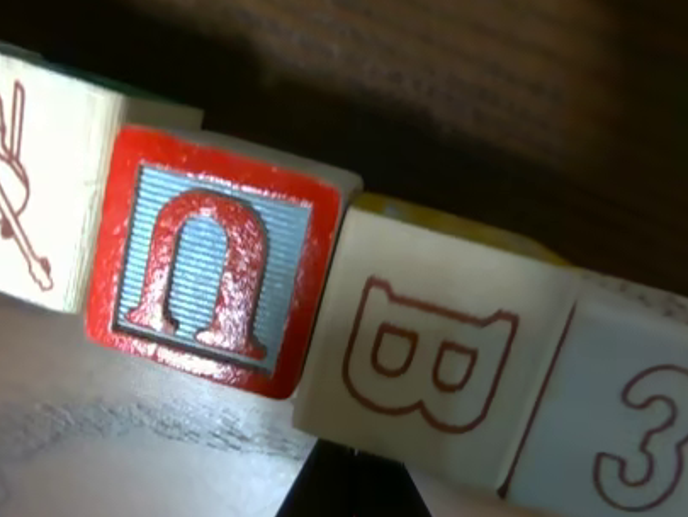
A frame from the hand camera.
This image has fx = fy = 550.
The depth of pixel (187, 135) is 3 inches.
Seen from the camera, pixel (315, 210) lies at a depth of 3 inches.
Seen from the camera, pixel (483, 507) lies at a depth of 4 inches.
